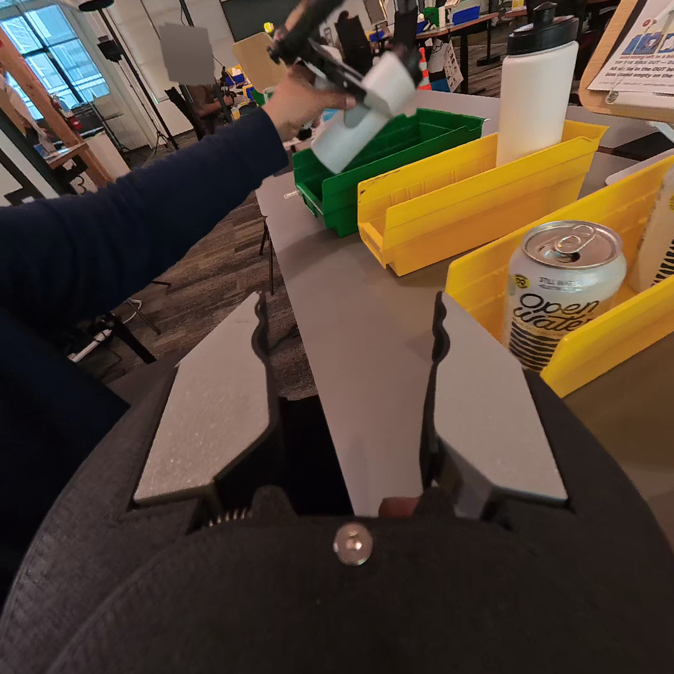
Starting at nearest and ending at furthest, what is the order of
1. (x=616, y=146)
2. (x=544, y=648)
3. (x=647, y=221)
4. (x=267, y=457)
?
(x=544, y=648)
(x=267, y=457)
(x=647, y=221)
(x=616, y=146)

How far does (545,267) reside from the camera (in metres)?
0.190

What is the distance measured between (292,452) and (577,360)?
14.78 inches

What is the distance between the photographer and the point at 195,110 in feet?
10.937

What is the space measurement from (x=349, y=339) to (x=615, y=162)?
525 mm

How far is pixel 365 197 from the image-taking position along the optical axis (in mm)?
418

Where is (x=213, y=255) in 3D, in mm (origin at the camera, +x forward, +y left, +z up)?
(2498, 941, 644)

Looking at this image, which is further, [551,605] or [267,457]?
[267,457]

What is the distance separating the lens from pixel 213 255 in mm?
2499

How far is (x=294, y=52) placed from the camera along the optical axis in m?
0.421

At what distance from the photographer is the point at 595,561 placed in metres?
0.051

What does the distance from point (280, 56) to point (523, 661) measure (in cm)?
58.4

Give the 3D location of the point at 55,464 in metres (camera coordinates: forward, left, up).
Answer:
(0.306, 0.250, -0.111)

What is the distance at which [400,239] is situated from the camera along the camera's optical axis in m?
0.375

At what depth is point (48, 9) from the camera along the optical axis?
4876 mm

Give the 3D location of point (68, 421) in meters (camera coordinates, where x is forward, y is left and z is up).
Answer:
(0.331, 0.259, -0.079)

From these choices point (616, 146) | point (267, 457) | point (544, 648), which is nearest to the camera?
point (544, 648)

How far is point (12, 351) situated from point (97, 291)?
0.158m

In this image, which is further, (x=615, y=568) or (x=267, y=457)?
(x=267, y=457)

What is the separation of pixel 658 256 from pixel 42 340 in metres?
0.593

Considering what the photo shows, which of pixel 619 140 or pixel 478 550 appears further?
pixel 619 140

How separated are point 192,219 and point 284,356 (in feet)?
3.510

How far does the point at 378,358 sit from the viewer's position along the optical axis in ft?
1.105
